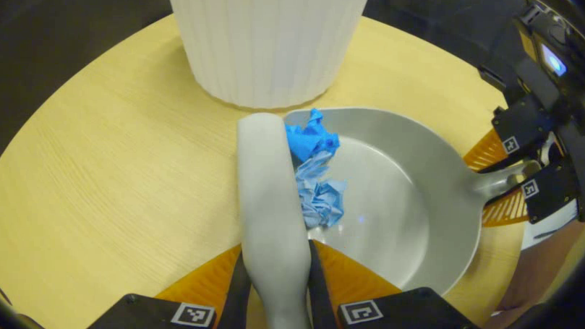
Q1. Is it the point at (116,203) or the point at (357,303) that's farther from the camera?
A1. point at (116,203)

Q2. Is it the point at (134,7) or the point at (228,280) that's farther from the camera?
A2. point at (134,7)

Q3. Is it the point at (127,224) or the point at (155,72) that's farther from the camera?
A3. point at (155,72)

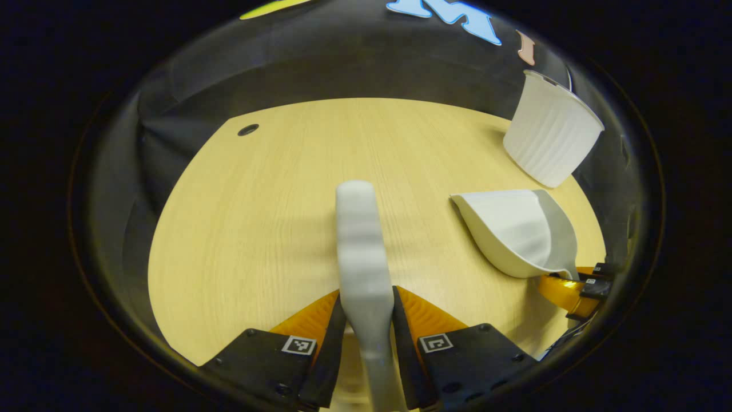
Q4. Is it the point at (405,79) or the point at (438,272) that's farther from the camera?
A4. point at (405,79)

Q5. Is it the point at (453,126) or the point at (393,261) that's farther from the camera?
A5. point at (453,126)

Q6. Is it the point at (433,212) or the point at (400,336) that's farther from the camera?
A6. point at (433,212)

